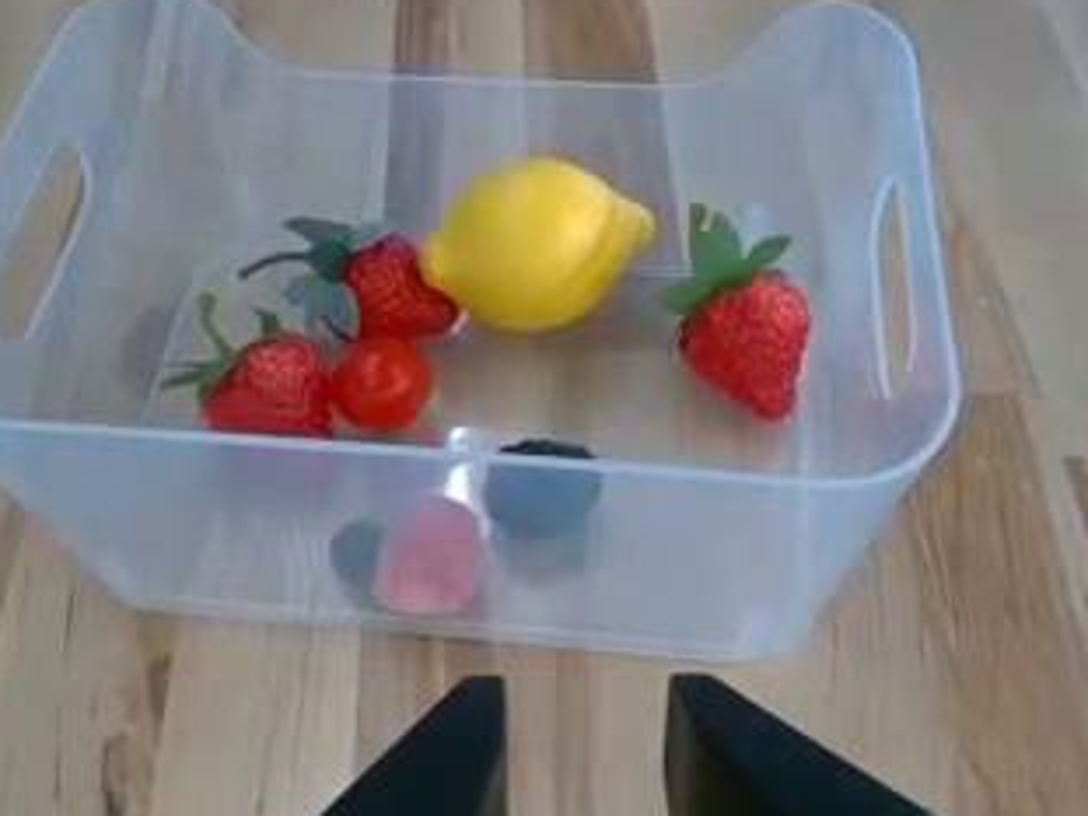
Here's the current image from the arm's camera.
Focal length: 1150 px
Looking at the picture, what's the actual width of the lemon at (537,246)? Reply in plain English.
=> Roughly 4.4 centimeters.
